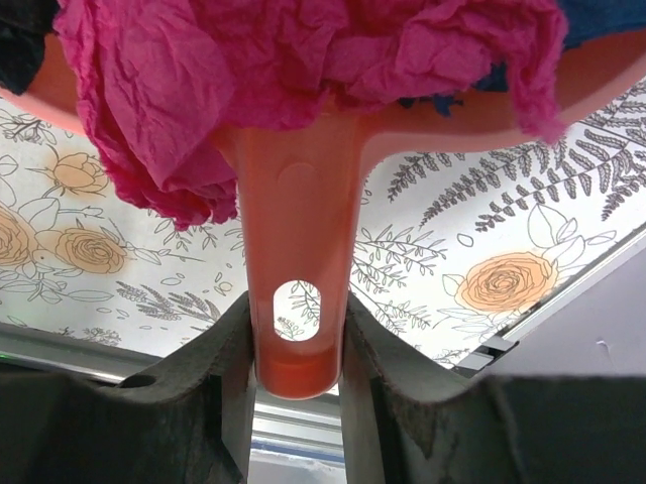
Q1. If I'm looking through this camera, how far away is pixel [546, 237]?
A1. 0.17m

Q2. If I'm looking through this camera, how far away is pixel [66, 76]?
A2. 0.08m

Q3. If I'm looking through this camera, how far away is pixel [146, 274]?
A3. 0.18m

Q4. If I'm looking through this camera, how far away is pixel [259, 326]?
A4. 0.11m

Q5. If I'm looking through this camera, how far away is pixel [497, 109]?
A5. 0.08m

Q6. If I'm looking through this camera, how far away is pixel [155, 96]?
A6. 0.07m

